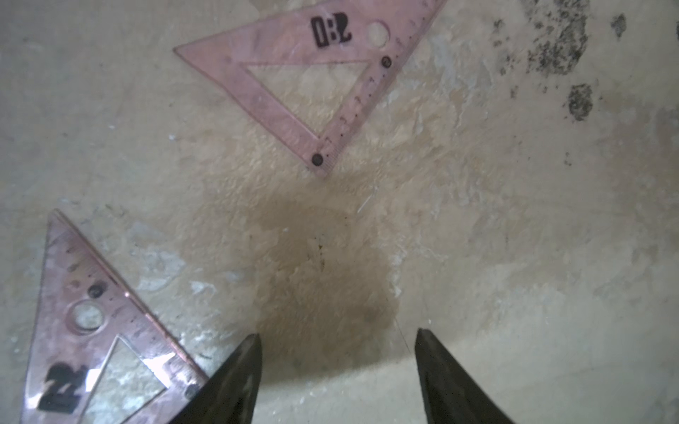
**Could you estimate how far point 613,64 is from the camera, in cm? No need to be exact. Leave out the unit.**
14

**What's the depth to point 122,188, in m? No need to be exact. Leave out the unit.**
0.08

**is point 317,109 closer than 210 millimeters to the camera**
yes

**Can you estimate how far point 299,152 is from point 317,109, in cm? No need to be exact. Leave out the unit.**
2

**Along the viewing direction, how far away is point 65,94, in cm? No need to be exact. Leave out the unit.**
8

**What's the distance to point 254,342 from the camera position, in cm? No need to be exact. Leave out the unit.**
9

